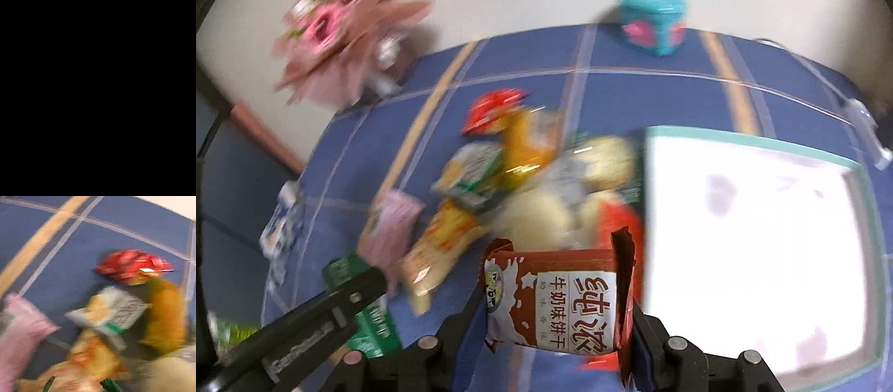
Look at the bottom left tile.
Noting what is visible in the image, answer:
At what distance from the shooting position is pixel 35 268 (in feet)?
1.002

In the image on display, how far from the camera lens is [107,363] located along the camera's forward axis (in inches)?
8.00

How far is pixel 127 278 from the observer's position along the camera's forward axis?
0.283 meters

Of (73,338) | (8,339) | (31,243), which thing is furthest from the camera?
(31,243)

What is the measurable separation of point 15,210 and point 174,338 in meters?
0.354

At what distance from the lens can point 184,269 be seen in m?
0.355

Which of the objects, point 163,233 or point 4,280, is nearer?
point 4,280

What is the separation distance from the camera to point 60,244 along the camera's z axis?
342 millimetres

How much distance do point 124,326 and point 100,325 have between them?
0.027 meters

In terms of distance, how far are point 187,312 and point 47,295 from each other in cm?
19.1

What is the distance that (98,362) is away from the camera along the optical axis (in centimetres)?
20.1

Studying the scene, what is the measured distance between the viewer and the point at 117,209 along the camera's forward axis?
1.423 feet

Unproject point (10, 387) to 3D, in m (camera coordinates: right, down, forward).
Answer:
(-0.083, 0.085, 0.188)

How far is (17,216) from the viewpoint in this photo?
1.250 ft

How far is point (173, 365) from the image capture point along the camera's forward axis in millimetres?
207

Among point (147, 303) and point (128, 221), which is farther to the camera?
point (128, 221)

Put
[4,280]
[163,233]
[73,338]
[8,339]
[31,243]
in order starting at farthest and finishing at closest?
[163,233] → [31,243] → [4,280] → [73,338] → [8,339]

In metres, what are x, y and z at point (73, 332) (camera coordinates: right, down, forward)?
(-0.028, 0.044, 0.254)

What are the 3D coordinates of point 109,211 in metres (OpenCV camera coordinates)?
(0.024, -0.163, 0.422)

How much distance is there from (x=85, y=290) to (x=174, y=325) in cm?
12.1

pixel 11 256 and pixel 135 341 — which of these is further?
pixel 11 256

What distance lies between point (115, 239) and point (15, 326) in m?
0.229

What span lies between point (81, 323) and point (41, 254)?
0.141 m
